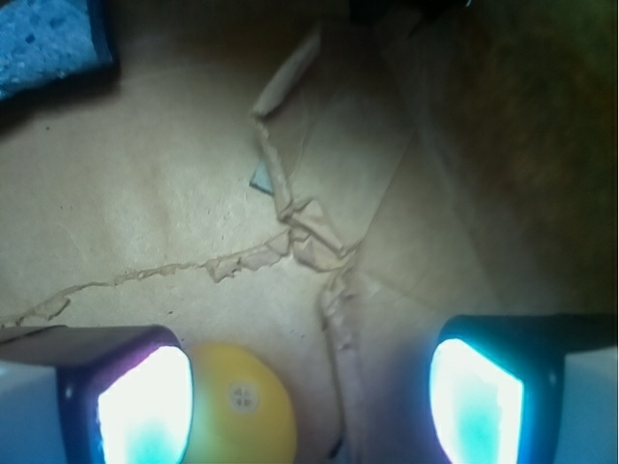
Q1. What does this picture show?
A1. It shows a gripper's two glowing fingers above a creased and torn tan surface, with a rounded yellow object and a blue speckled item nearby.

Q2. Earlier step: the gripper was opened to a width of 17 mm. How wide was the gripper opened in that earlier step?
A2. It was opened to 17 mm.

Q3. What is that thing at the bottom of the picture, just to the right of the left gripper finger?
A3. It is a smooth, rounded yellow object with a small pale button-like disc on it.

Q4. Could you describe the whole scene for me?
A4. Two gripper fingers with brightly glowing pads reach in from the bottom corners over a tan, paper-like surface with torn, crumpled edges running across it. A rounded yellow object sits beside the left finger, and part of a speckled blue item shows at the top left. The right side of the view is dark and brownish.

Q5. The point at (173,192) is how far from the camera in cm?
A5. I'd say 9.2 cm.

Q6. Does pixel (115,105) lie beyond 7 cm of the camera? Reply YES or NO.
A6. YES

